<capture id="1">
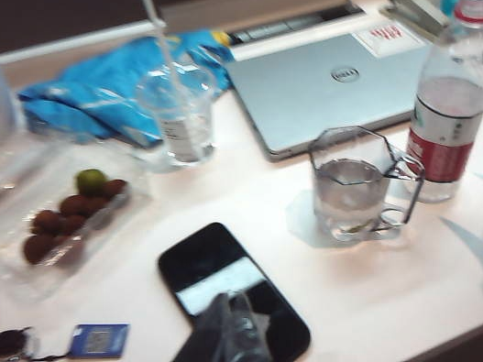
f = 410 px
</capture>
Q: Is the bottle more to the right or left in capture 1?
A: Right.
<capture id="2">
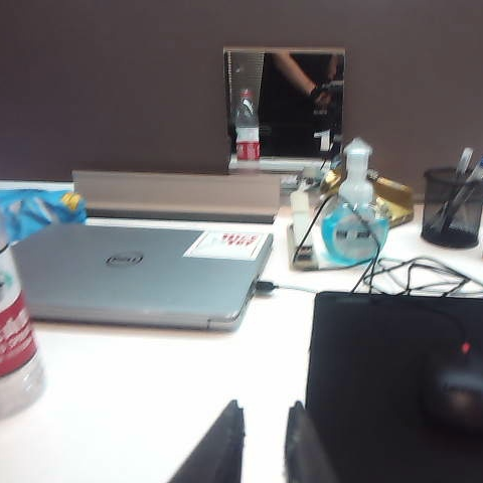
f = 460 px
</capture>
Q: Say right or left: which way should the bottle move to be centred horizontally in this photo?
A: Right.
